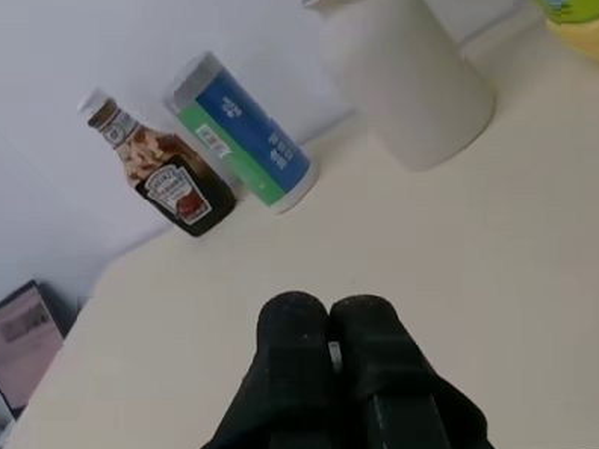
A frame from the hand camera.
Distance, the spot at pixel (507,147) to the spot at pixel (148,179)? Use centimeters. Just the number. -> 40.8
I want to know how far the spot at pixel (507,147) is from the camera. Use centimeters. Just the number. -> 40.6
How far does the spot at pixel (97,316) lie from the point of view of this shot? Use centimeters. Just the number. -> 77.8
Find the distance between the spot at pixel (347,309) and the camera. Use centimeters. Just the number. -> 9.3
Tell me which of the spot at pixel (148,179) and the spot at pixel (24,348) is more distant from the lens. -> spot at pixel (24,348)
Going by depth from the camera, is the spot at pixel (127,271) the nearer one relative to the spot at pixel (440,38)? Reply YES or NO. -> NO
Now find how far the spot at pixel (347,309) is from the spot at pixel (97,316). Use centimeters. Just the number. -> 74.7
